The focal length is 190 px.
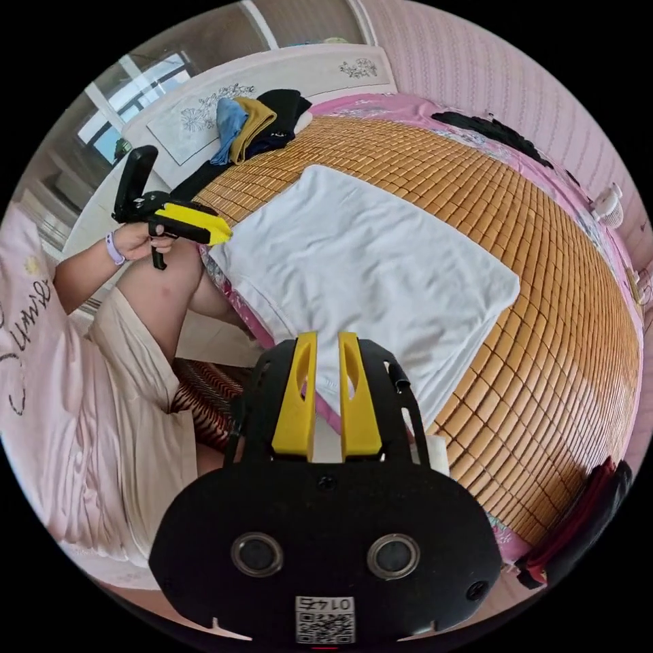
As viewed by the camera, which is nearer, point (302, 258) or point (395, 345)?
point (395, 345)

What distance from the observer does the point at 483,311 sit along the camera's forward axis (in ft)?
0.72

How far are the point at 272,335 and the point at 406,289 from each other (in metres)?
0.21

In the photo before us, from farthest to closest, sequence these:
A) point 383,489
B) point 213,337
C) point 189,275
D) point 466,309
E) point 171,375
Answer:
point 213,337
point 189,275
point 171,375
point 466,309
point 383,489

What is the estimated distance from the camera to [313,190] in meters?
0.35

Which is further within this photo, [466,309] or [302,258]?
[302,258]

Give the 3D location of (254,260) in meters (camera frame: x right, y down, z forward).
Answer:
(-0.136, -0.133, 0.324)

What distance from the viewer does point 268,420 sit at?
66mm

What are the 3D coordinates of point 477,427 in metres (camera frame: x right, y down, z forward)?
(0.196, 0.124, 0.185)

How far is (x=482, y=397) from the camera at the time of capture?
19.4 cm

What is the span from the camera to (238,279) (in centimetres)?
32.5

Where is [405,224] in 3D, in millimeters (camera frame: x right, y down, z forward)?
(136, -189, 287)

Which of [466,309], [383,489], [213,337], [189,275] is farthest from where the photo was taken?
[213,337]

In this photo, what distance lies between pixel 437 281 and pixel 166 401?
1.674 ft

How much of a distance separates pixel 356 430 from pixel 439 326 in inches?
8.65

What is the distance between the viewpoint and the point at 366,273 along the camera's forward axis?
272mm

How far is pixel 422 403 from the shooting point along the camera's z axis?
0.21 meters

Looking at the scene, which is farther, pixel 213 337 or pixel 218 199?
pixel 213 337

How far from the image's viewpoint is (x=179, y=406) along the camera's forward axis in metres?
0.28

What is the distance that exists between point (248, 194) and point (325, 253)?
35.3 cm

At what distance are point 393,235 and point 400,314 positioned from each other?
0.479 ft

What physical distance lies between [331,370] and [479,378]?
0.20 meters

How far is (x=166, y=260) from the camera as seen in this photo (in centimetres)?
34.6
